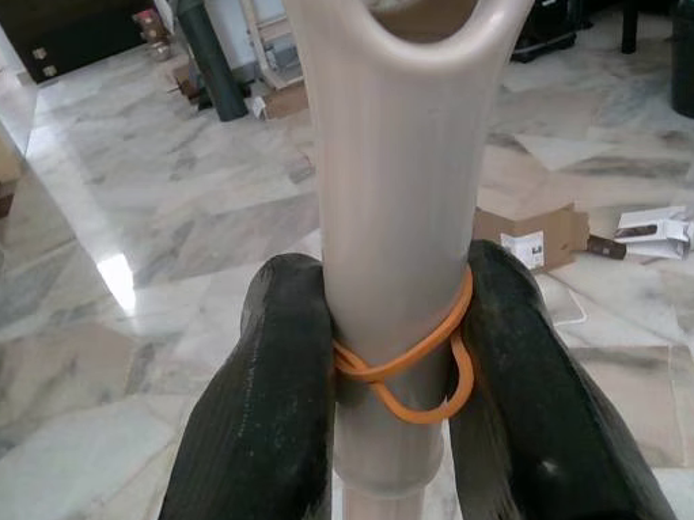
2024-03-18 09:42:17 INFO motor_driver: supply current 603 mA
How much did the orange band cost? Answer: The photo can't tell us what the orange band cost.
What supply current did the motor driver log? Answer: The motor driver logged a supply current of 603 mA.
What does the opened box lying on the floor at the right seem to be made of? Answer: It seems to be made of cardboard.
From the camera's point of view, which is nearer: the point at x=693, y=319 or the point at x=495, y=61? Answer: The point at x=495, y=61
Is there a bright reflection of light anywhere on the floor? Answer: Yes, there is a bright patch of reflected light on the left side of the floor.
